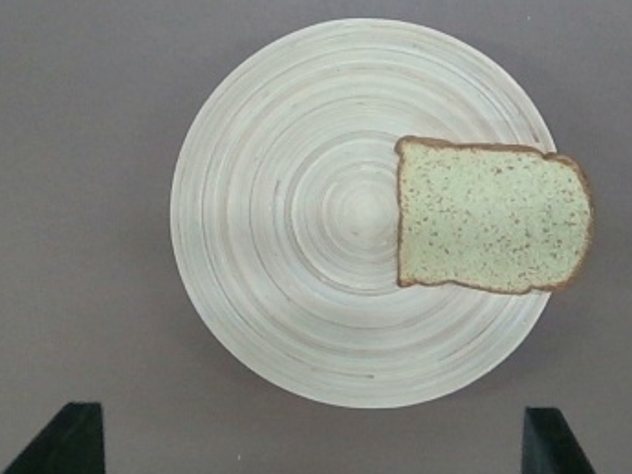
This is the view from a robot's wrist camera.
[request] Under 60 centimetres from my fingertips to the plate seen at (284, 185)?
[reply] Yes.
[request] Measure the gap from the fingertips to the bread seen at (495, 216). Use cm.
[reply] 36.9
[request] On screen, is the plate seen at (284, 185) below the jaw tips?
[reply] No.
